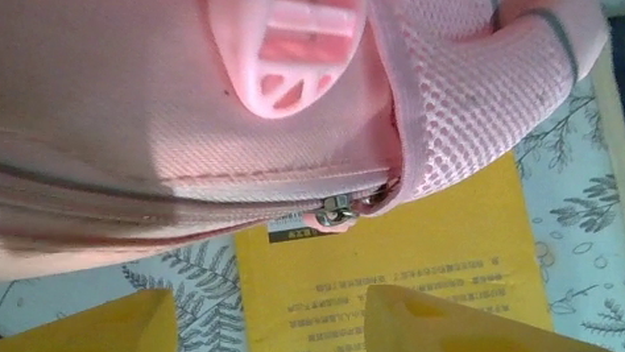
Q: If a printed copy of the photo were rotated by 180 degrees twice, where would the large pink fabric student bag at pixel (182, 91) be, right or left?
a. right b. left
A: b
Q: A puck slides from the yellow book at pixel (458, 245) horizontally toward the left border of the image. Will it go over the image's central vertical line?
a. no b. yes
A: b
